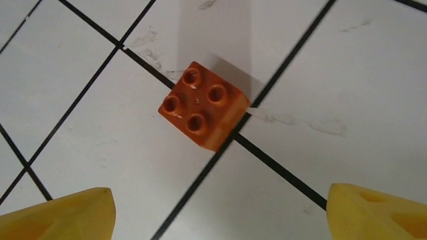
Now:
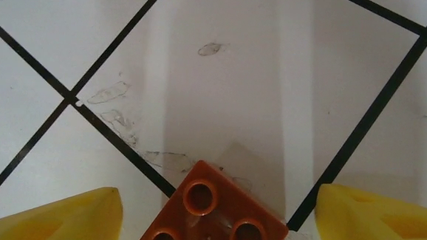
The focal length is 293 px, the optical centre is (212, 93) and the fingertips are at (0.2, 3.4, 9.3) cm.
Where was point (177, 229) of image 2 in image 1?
[179, 95]
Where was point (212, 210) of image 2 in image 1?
[198, 85]
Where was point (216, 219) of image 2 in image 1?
[201, 92]
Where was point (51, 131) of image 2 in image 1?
[108, 66]
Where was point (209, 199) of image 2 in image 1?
[197, 78]
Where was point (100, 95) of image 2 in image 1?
[137, 41]
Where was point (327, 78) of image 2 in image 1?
[281, 14]
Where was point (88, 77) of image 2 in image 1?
[130, 31]
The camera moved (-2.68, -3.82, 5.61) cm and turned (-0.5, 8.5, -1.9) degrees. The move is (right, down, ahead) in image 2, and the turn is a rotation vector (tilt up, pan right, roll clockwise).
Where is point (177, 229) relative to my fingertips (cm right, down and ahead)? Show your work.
In image 1: (179, 95)
Lens distortion: small
With the camera's turn undone = (179, 95) rotated by (0.5, -8.5, 1.9) degrees = (134, 91)
Parallax in y = 91 − 229 = -138 px
Pixels from centre = 91 − 93 = -2 px
Depth = (focal length × move down − pixels from centre × move ahead) ÷ parallax = (293 × (-3.82) − (-2) × 5.61) ÷ (-138) = (-1119.26 − (-11.22)) ÷ (-138) = -1108.04 ÷ (-138) = 8.0 cm
Right of the camera = (x − centre x) × depth ÷ focal length = (177 − 212) × 8.0 ÷ 293 = -1.0 cm
Down from the camera = (y − centre y) × depth ÷ focal length = (229 − 93) × 8.0 ÷ 293 = 3.7 cm
From the fingertips = (right, down, depth) − fingertips = (-1.0, 3.7, 8.0) − (0.2, 3.4, 9.3) = (-1.2, 0.3, -1.3) cm
Between the fingers? yes
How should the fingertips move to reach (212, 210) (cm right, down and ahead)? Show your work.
In image 1: (198, 85)
Lens distortion: small
With the camera's turn undone = (198, 85) rotated by (0.5, -8.5, 1.9) degrees = (154, 81)
Parallax in y = 81 − 210 = -129 px
Pixels from centre = 81 − 93 = -12 px
Depth = (focal length × move down − pixels from centre × move ahead) ÷ parallax = (293 × (-3.82) − (-12) × 5.61) ÷ (-129) = (-1119.26 − (-67.32)) ÷ (-129) = -1051.94 ÷ (-129) = 8.2 cm
Right of the camera = (x − centre x) × depth ÷ focal length = (212 − 212) × 8.2 ÷ 293 = 0.0 cm
Down from the camera = (y − centre y) × depth ÷ focal length = (210 − 93) × 8.2 ÷ 293 = 3.3 cm
From the fingertips = (right, down, depth) − fingertips = (0.0, 3.3, 8.2) − (0.2, 3.4, 9.3) = (-0.2, -0.1, -1.1) cm
Between the fingers? yes
